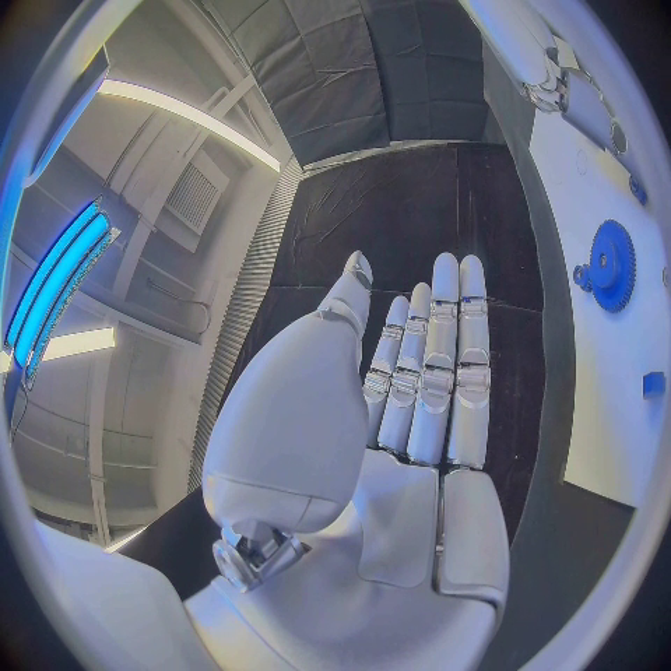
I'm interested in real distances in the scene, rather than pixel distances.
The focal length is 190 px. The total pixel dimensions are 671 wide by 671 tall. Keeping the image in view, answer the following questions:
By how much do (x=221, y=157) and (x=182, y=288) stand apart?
1.282m

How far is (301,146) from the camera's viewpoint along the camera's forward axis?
103.8cm

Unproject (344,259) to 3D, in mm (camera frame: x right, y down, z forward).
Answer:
(29, -307, 886)

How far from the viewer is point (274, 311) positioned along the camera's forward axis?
1.054 m

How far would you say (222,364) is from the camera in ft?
3.954

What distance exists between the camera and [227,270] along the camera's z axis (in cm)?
148.3

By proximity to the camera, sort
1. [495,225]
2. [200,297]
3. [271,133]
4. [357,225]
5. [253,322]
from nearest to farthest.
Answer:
[495,225] → [357,225] → [253,322] → [200,297] → [271,133]

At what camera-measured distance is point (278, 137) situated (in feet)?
6.420

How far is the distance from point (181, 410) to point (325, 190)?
177.8cm

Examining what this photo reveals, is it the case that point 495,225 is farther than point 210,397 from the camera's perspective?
No

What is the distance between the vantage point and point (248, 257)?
1404 mm

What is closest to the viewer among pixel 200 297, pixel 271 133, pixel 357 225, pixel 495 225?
pixel 495 225

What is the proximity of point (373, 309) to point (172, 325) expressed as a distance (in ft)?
5.662

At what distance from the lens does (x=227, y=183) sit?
164.1cm

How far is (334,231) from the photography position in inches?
38.06

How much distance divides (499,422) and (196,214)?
246.3cm

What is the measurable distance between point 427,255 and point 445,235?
109 millimetres

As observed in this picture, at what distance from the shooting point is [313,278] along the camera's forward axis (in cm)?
96.0

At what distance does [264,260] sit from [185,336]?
95.3 centimetres

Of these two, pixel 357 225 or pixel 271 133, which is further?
pixel 271 133

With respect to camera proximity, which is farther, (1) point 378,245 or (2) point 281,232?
(2) point 281,232

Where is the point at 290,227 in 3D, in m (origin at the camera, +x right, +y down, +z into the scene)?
(-0.333, -0.614, 1.196)

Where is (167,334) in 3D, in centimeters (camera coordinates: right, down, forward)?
(-144.2, -2.6, 121.3)
